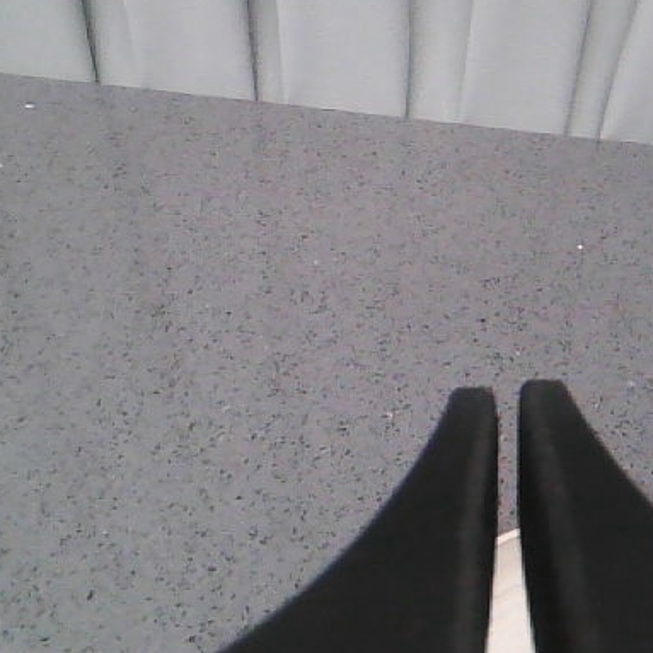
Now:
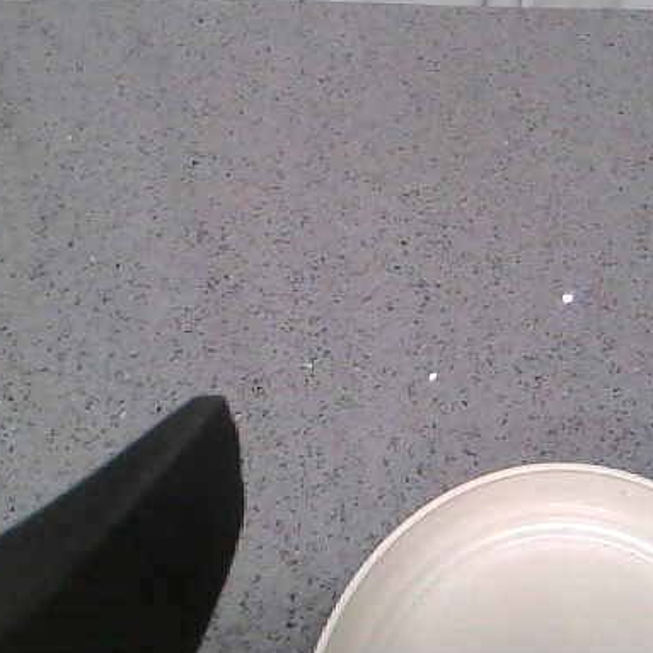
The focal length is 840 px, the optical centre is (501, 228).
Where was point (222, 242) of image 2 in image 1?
[321, 303]
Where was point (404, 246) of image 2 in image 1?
[483, 323]
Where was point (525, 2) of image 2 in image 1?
[603, 134]
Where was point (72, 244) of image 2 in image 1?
[190, 292]
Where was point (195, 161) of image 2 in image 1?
[304, 235]
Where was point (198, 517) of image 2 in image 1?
on the gripper
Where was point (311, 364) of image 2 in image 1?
[391, 413]
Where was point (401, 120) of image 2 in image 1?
[487, 219]
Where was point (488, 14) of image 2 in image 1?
[569, 141]
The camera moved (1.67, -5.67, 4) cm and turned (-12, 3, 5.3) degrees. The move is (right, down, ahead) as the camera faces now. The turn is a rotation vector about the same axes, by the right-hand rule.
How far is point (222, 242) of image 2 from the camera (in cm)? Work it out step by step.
Same point in image 1: (321, 303)
Lens distortion: small
Without the rotation = (321, 303) rotated by (12, -3, -5.3) degrees = (274, 145)
Parallax in y = 145 - 242 = -97 px
Pixels from centre = 145 - 228 = -83 px
Depth = (focal length * move down - pixels from centre * move ahead) / parallax = (840 * (-5.67) - (-83) * 4) / (-97) = (-4762.8 - (-332)) / (-97) = -4430.8 / (-97) = 45.7 cm
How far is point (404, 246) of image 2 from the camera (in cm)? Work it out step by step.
Same point in image 1: (483, 323)
Lens distortion: small
Without the rotation = (483, 323) rotated by (12, -3, -5.3) degrees = (440, 150)
Parallax in y = 150 - 246 = -96 px
Pixels from centre = 150 - 228 = -78 px
Depth = (focal length * move down - pixels from centre * move ahead) / parallax = (840 * (-5.67) - (-78) * 4) / (-96) = (-4762.8 - (-312)) / (-96) = -4450.8 / (-96) = 46.4 cm
